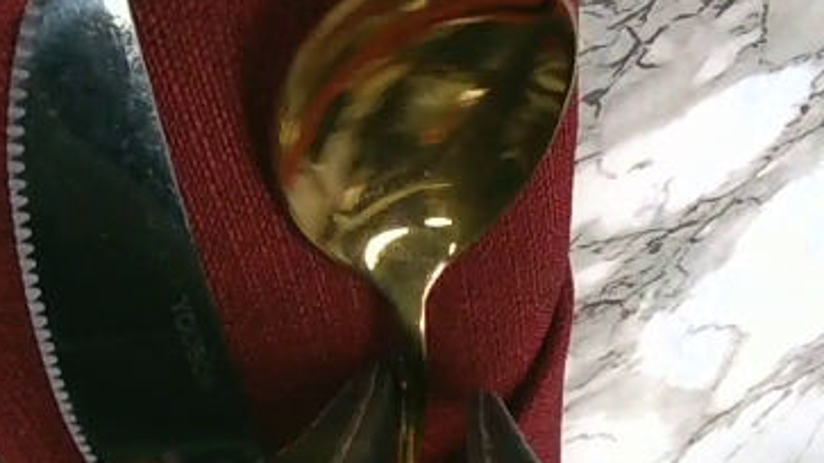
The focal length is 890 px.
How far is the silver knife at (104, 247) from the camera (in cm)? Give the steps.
Actual size ≈ 1.9 cm
Endpoints: (23, 272), (186, 224)
Size in pixels = sqrt((186 - 23)^2 + (272 - 224)^2) = 170 px
Distance = focal length * actual size / size in pixels = 890 * 1.9 / 170 = 9.9 cm
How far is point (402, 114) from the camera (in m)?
0.110
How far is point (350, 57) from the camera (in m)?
0.101
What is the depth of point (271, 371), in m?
0.128
